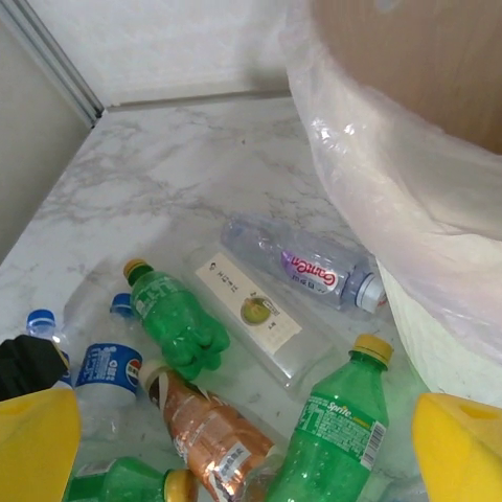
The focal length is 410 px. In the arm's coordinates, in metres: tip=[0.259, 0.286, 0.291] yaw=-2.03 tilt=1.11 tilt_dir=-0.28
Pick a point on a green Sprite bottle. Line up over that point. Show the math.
Green Sprite bottle: at (191, 337)
Going straight down, the gripper lands: below the image
Error right in the image: about -0.134 m
Error up in the image: about 0.140 m
Image right, in the arm's axes = (cos(yaw), sin(yaw)) = (cos(-2.03), sin(-2.03)) = (-0.443, -0.896)
Image up, in the arm's axes = (-sin(yaw), cos(yaw)) = (0.896, -0.443)
Move = error right * image right + error up * image up = -0.134 * (-0.443, -0.896) + 0.140 * (0.896, -0.443) = (0.185, 0.058) m
Target = tip + move = (0.259, 0.286) + (0.185, 0.058) = (0.444, 0.344) m
Length of the move = sqrt(0.185^2 + 0.058^2) = 0.194 m
Lined up before moving (within 0.02 m)? 0.194 >= 0.02, so no
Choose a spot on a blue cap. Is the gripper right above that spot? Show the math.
Blue cap: at (121, 303)
Going straight down, the gripper lands: below the image
Error right in the image: about -0.231 m
Error up in the image: about 0.201 m
Image right, in the arm's axes = (cos(yaw), sin(yaw)) = (cos(-2.03), sin(-2.03)) = (-0.443, -0.896)
Image up, in the arm's axes = (-sin(yaw), cos(yaw)) = (0.896, -0.443)
Move = error right * image right + error up * image up = -0.231 * (-0.443, -0.896) + 0.201 * (0.896, -0.443) = (0.282, 0.118) m
Target = tip + move = (0.259, 0.286) + (0.282, 0.118) = (0.541, 0.404) m
Length of the move = sqrt(0.282^2 + 0.118^2) = 0.306 m
Lined up (within 0.02 m)? 0.306 >= 0.02, so no
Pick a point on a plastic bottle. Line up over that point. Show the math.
Plastic bottle: at (317, 266)
Going straight down, the gripper lands: below the image
Error right in the image: about -0.013 m
Error up in the image: about 0.190 m
Image right, in the arm's axes = (cos(yaw), sin(yaw)) = (cos(-2.03), sin(-2.03)) = (-0.443, -0.896)
Image up, in the arm's axes = (-sin(yaw), cos(yaw)) = (0.896, -0.443)
Move = error right * image right + error up * image up = -0.013 * (-0.443, -0.896) + 0.190 * (0.896, -0.443) = (0.176, -0.073) m
Target = tip + move = (0.259, 0.286) + (0.176, -0.073) = (0.435, 0.213) m
Length of the move = sqrt(0.176^2 + (-0.073)^2) = 0.191 m
Lined up before moving (within 0.02 m)? 0.191 >= 0.02, so no
